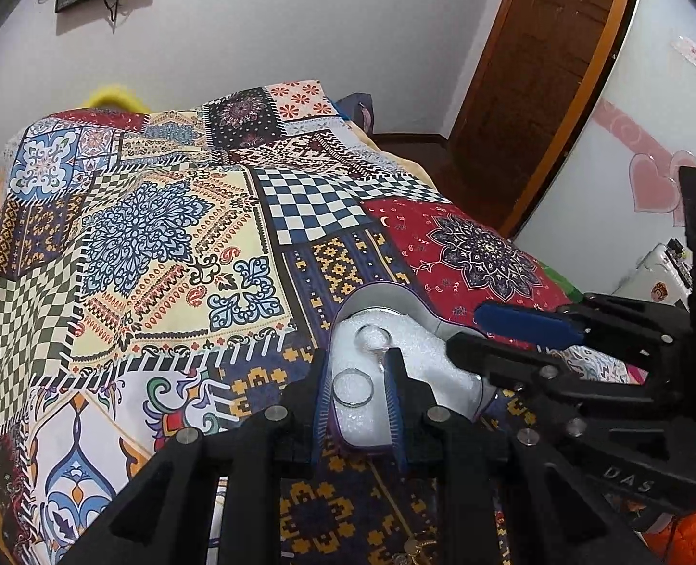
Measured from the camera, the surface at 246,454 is 0.061 m away.
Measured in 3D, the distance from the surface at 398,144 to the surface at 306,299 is 1.942 m.
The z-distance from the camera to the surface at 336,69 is 1.193 m.
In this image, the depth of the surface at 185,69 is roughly 0.824 m.
